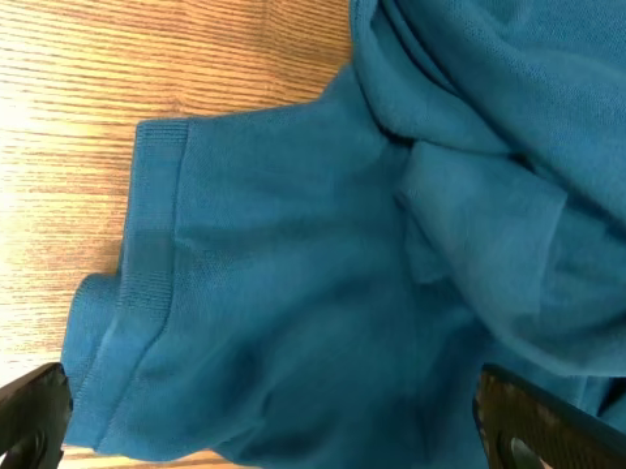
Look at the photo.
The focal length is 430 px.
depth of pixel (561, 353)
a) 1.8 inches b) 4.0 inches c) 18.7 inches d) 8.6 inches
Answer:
d
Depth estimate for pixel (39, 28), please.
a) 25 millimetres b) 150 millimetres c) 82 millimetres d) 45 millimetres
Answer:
b
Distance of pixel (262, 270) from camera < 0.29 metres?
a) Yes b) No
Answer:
a
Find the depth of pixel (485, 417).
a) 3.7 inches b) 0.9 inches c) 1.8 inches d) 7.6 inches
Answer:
a
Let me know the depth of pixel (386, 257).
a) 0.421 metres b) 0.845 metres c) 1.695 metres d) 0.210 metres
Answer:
d
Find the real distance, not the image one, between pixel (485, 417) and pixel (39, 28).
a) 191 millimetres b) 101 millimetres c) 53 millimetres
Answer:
a
